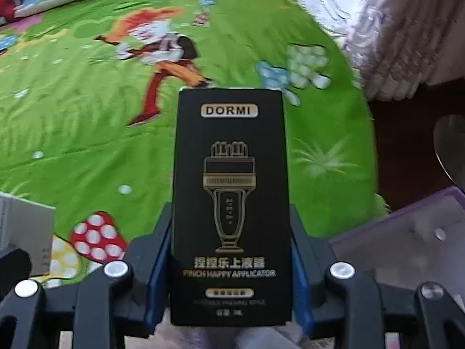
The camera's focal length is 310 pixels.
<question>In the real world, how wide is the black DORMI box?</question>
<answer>3.7 cm.</answer>
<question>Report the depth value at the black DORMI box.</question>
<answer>8.8 cm.</answer>
